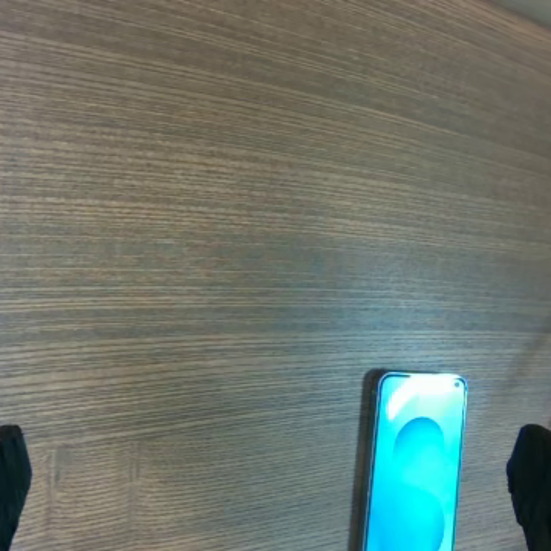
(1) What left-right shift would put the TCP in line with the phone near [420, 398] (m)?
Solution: Right: 0.091 meters
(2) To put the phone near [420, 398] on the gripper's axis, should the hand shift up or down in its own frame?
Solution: Down
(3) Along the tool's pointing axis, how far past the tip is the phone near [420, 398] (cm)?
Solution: Approx. 17.1 centimeters
